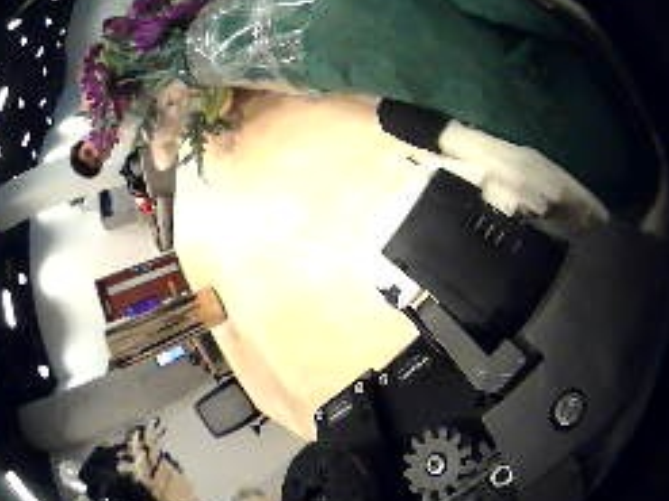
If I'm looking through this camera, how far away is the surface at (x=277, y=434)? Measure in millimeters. Around 1695 mm.
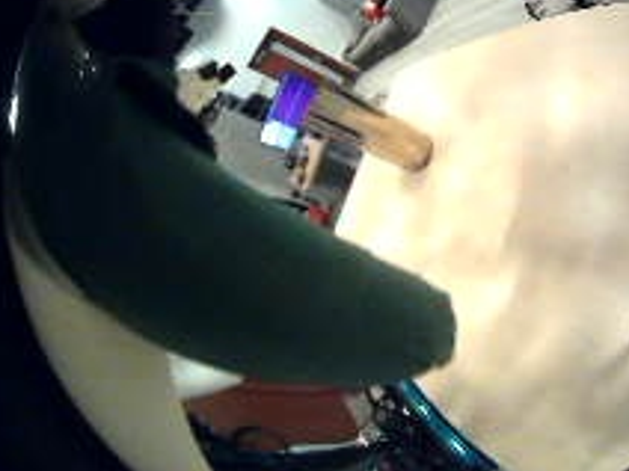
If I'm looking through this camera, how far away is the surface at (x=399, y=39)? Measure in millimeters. Around 2042 mm.
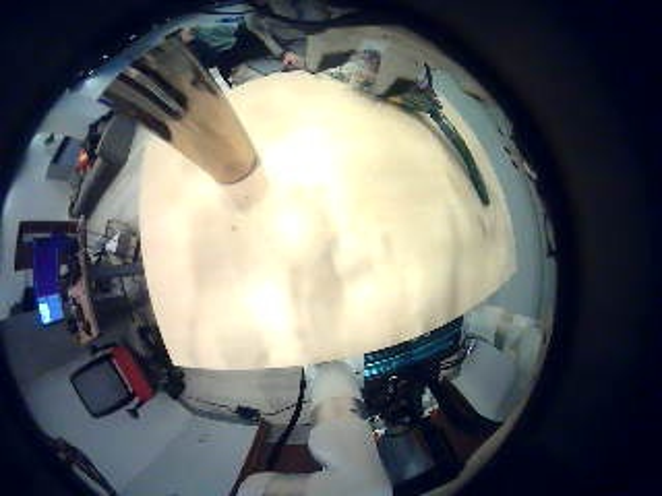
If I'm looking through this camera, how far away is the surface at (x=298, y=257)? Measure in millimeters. Around 265 mm.
